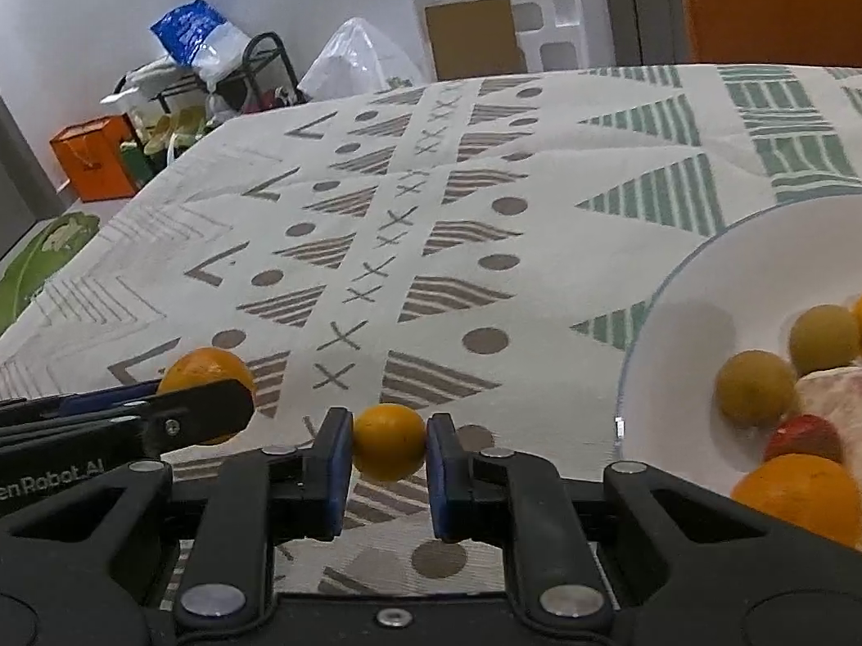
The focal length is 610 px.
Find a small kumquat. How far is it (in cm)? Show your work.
Pixel: (389, 442)
Edge pixels: (389, 403), (389, 483)
Apparent span = 483 − 403 = 80 px
Physical span ≈ 1.8 cm
Depth = focal length × physical span / apparent span = 610 × 1.8 / 80 = 13.7 cm
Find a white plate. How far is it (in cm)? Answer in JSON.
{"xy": [687, 295], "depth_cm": 19.2}
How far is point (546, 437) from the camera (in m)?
0.207
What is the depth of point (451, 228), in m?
0.311
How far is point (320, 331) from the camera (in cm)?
27.5
